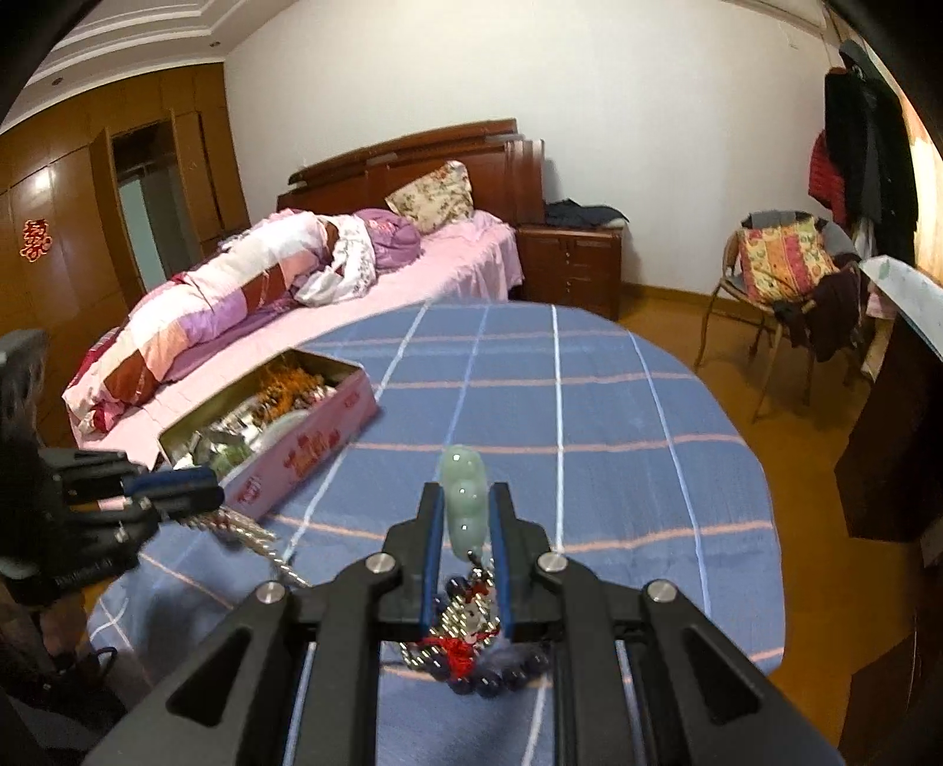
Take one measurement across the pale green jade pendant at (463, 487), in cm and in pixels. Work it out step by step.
Actual span ≈ 4.0 cm
Opposite edges: (463, 446), (464, 561)
Span in pixels = √((464 − 463)² + (561 − 446)²) = 115 px
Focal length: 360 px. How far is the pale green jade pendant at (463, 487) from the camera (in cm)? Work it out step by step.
Distance = focal length × actual span / span in pixels = 360 × 4.0 / 115 = 12.5 cm
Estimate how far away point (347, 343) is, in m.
0.463
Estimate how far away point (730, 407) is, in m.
1.080
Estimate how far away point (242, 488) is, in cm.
23.1
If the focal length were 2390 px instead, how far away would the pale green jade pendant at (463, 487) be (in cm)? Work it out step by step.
Distance = focal length × actual span / span in pixels = 2390 × 4.0 / 115 = 83.1 cm
